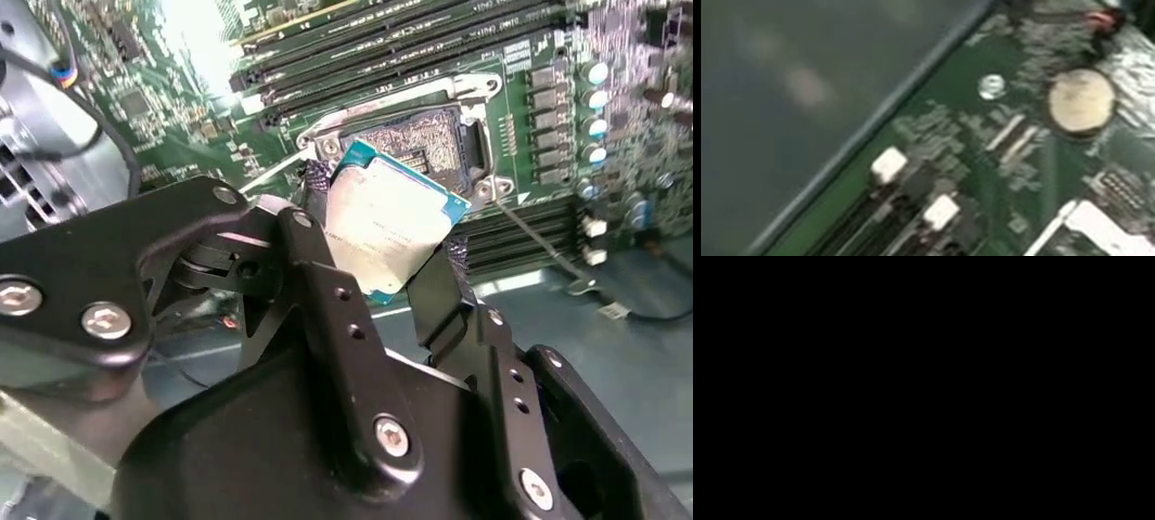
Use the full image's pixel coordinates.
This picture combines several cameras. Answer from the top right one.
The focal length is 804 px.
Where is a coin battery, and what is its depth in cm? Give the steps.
Pixel: (1079, 103)
Edge pixels: (1046, 103), (1115, 103)
Span in the image = 1115 − 1046 = 69 px
Actual span ≈ 2.1 cm
Depth = focal length × actual span ÷ span in the image = 804 × 2.1 ÷ 69 = 24.5 cm
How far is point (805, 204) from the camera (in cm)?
24.4
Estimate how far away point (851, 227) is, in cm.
24.2
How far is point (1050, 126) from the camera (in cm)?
24.7
